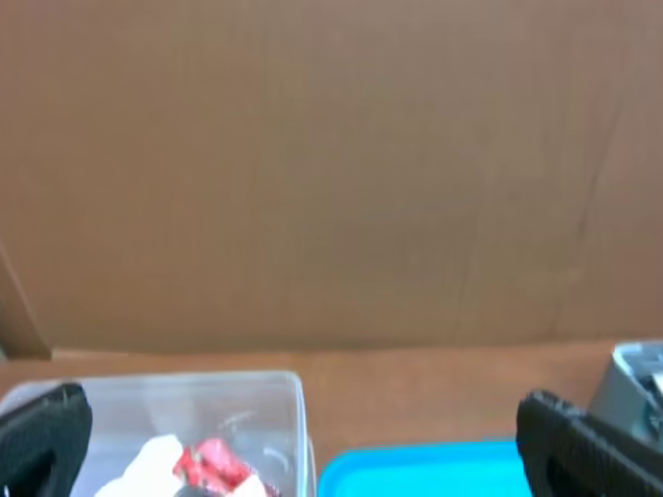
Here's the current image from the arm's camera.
[request] Report the depth value at the surface at column 47, row 282. Tell me briefly.
[reply] I'd say 25 inches.
[request] is the wrapper located at column 216, row 467 closer than 9 inches to the camera
Write unknown for anything that's not in the picture.
[reply] no
[request] Depth check: which is nearer the camera, the surface at column 156, row 69 or the surface at column 307, row 258? Tell me briefly.
[reply] Looks like the surface at column 156, row 69.
[request] Locate any tub and estimate the distance from the camera (inches). Write unknown for anything that's not in the picture.
[reply] column 279, row 402, 19 inches
